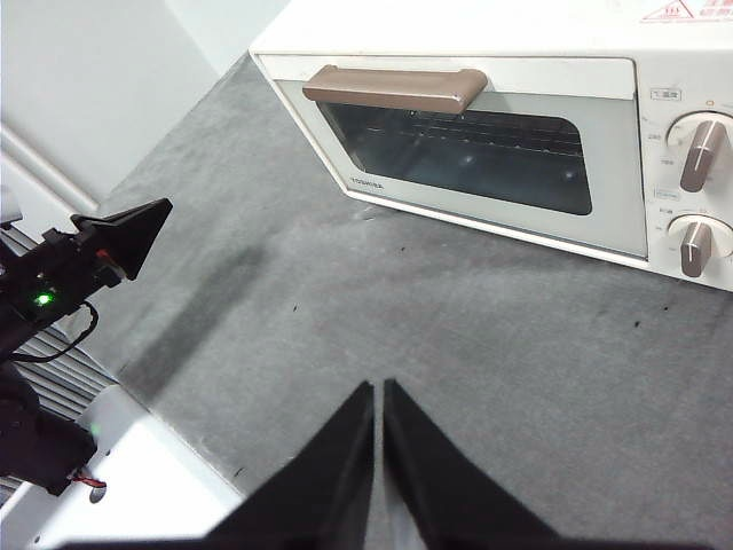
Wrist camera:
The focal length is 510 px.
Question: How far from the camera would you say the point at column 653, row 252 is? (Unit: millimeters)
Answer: It's 339 millimetres away.

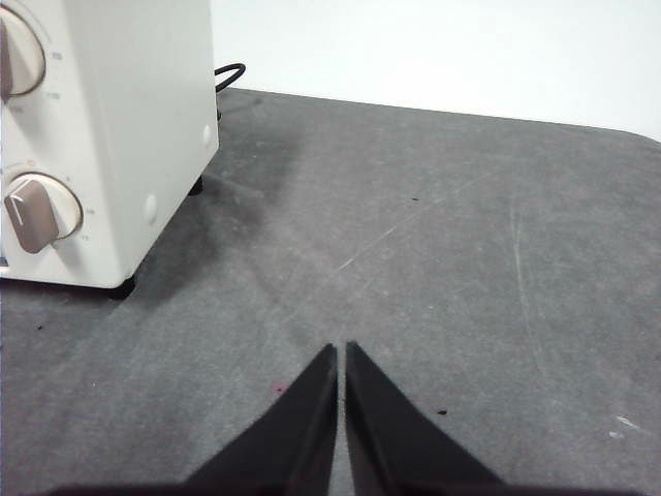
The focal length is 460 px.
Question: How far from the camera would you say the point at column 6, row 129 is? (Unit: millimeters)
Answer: It's 211 millimetres away.

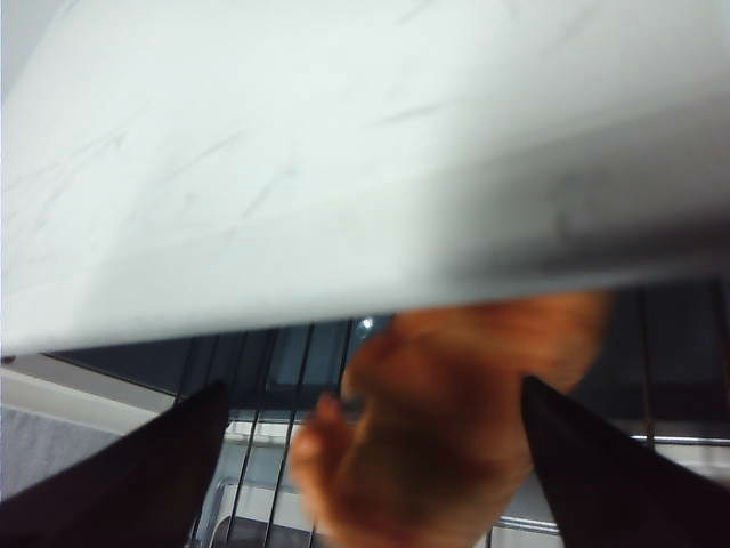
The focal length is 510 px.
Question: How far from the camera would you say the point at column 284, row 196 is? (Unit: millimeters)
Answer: It's 60 millimetres away.

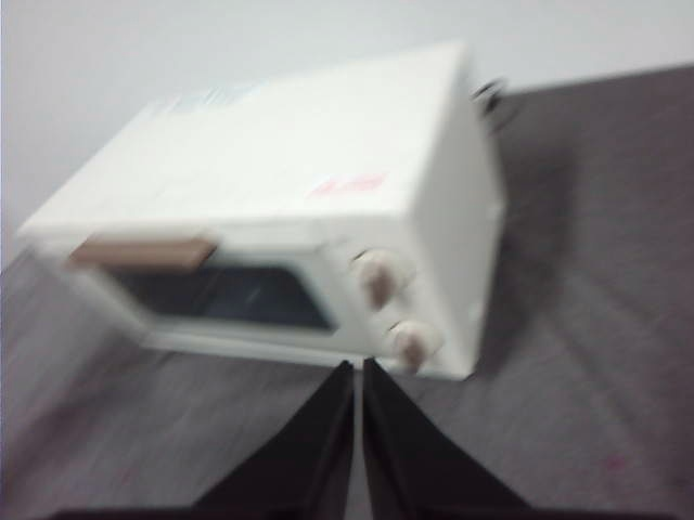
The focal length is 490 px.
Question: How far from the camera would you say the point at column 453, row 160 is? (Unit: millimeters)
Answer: It's 330 millimetres away.

